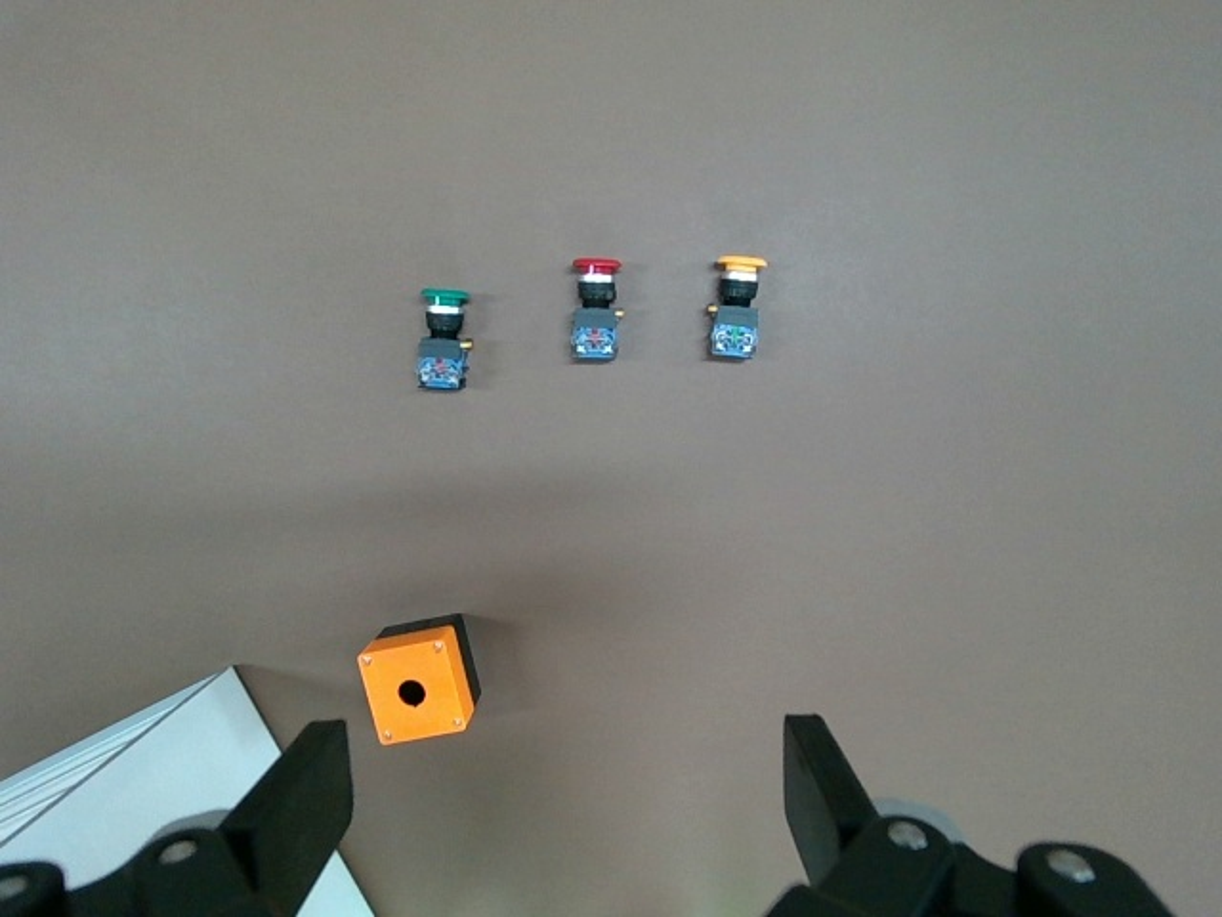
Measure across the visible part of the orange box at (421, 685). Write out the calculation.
Real size ≈ 9.2 cm
Endpoints: (407, 625), (433, 734)
Apparent size = sqrt((433 - 407)^2 + (734 - 625)^2) = 112 px
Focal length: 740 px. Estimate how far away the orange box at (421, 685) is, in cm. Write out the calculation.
Distance from the camera = focal length * real size / apparent size = 740 * 9.2 / 112 = 60.8 cm
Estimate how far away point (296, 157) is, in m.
0.595
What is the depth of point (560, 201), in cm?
59.4
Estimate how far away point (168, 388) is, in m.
0.623
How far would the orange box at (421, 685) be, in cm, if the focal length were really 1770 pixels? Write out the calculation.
Distance from the camera = focal length * real size / apparent size = 1770 * 9.2 / 112 = 145.4 cm
